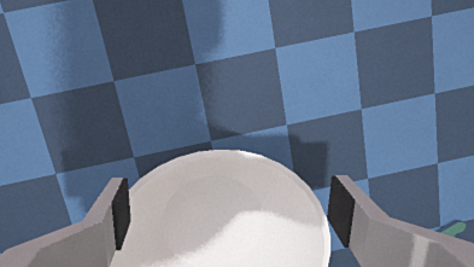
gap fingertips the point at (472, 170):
16 centimetres
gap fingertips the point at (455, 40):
15 centimetres
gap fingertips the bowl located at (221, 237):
6 centimetres
